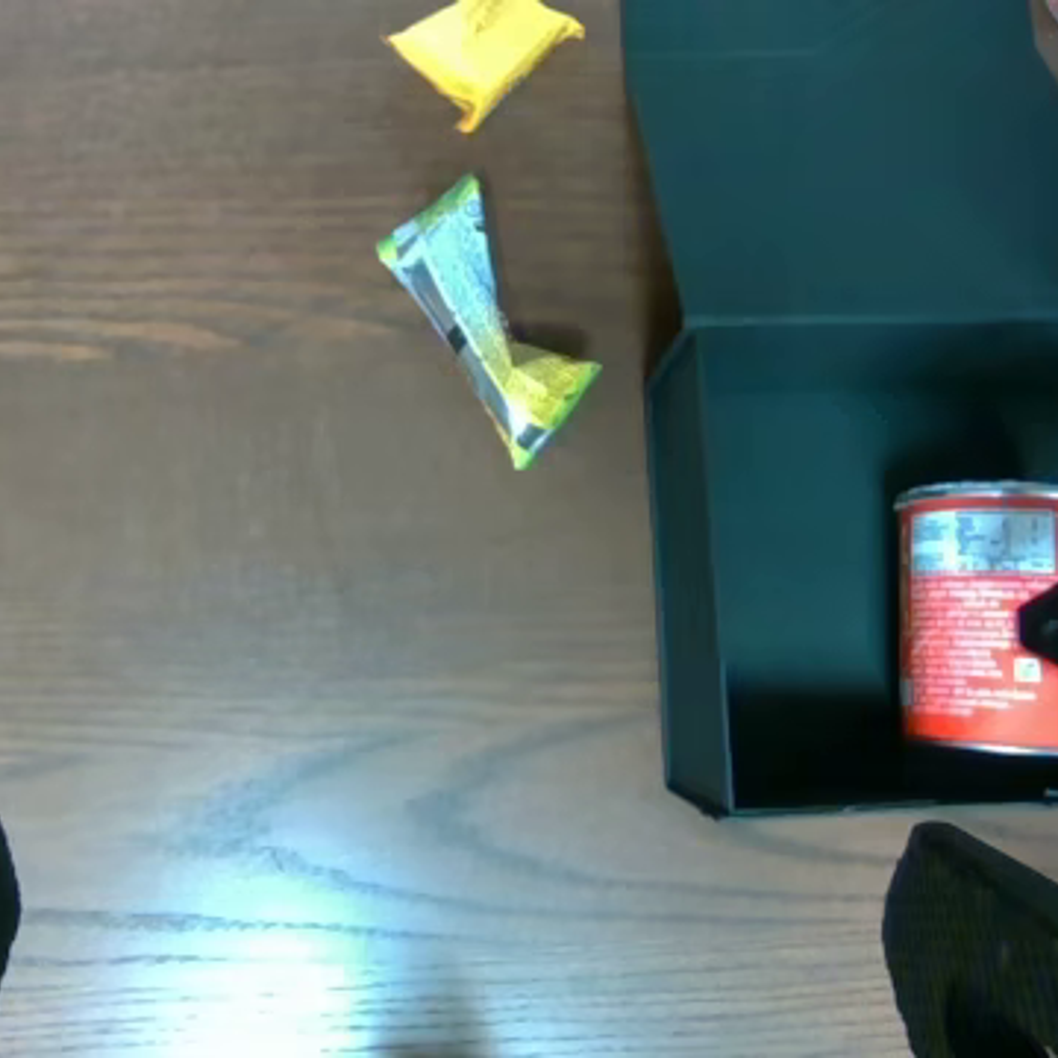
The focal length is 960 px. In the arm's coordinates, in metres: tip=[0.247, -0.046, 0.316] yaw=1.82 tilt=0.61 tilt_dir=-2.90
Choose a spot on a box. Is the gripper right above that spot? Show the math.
Box: pixel (918, 251)
Where the gripper would land: (435, 725)
Error right in the picture ≈ 0.187 m
Error up in the picture ≈ 0.186 m
Picture right, in the arm's axes = (cos(yaw), sin(yaw)) = (cos(1.82), sin(1.82)) = (-0.247, 0.969)
Picture up, in the arm's axes = (-sin(yaw), cos(yaw)) = (-0.969, -0.247)
Move = error right × picture right + error up × picture up = 0.187 × (-0.247, 0.969) + 0.186 × (-0.969, -0.247) = (-0.226, 0.135) m
Goal = tip + move = (0.247, -0.046) + (-0.226, 0.135) = (0.021, 0.089) m
Length of the move = √((-0.226)² + 0.135²) = 0.263 m
Lined up (within 0.02 m)? 0.263 ≥ 0.02, so no
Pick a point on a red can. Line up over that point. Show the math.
Red can: pixel (988, 530)
Where the gripper would land: (435, 725)
Error right in the picture ≈ 0.211 m
Error up in the picture ≈ 0.077 m
Picture right, in the arm's axes = (cos(yaw), sin(yaw)) = (cos(1.82), sin(1.82)) = (-0.247, 0.969)
Picture up, in the arm's axes = (-sin(yaw), cos(yaw)) = (-0.969, -0.247)
Move = error right × picture right + error up × picture up = 0.211 × (-0.247, 0.969) + 0.077 × (-0.969, -0.247) = (-0.127, 0.185) m
Goal = tip + move = (0.247, -0.046) + (-0.127, 0.185) = (0.120, 0.139) m
Length of the move = √((-0.127)² + 0.185²) = 0.224 m
Lined up to begin with (within 0.02 m)? 0.224 ≥ 0.02, so no
